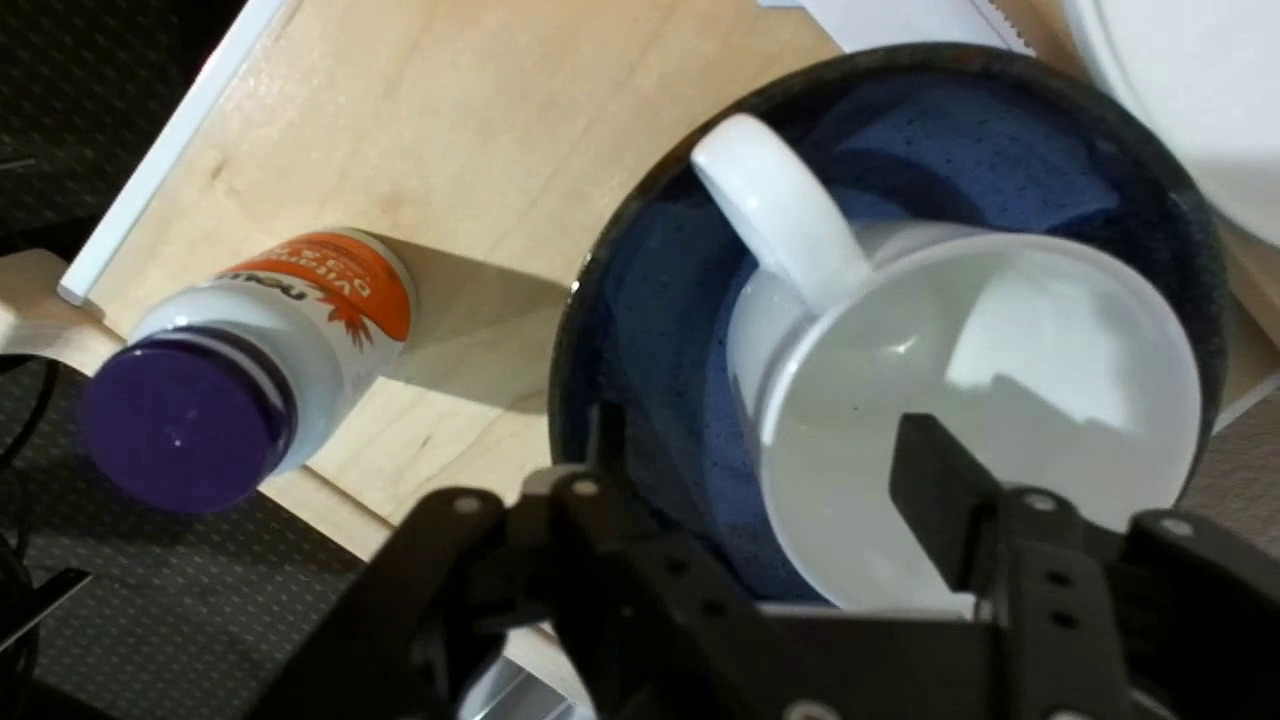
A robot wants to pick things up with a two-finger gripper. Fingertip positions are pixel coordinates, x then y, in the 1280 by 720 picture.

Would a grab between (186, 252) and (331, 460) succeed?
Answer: Yes

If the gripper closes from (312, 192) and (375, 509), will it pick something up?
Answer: No

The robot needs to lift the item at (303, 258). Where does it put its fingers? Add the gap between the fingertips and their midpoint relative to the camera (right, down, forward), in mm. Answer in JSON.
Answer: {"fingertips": [[202, 197], [290, 514]], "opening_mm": 85, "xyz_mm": [-96, 1, 181]}

